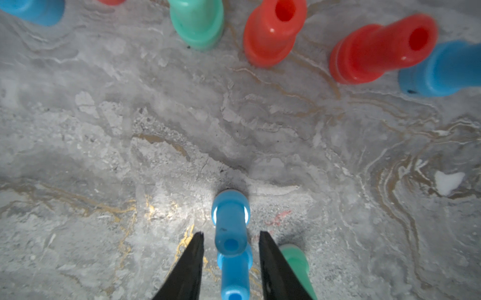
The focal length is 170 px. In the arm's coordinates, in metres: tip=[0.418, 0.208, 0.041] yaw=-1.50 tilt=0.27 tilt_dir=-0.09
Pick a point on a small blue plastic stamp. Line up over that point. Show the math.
Small blue plastic stamp: pixel (236, 266)
Spot straight below the gripper: (234, 242)
Gap right in the image ≈ 0.001 m
Gap up in the image ≈ -0.022 m
Image right, in the arm's axes = (cos(yaw), sin(yaw)) = (cos(-1.50), sin(-1.50)) = (0.071, -0.997)
Image up, in the arm's axes = (-sin(yaw), cos(yaw)) = (0.997, 0.071)
Move = gap right * image right + gap up * image up = 0.001 * (0.071, -0.997) + (-0.022) * (0.997, 0.071) = (-0.022, -0.003) m
Goal = tip + move = (0.418, 0.208) + (-0.022, -0.003) = (0.396, 0.205) m
Distance to move = sqrt((-0.022)^2 + (-0.003)^2) = 0.022 m
Lined up already (within 0.02 m)? 0.022 >= 0.02, so no
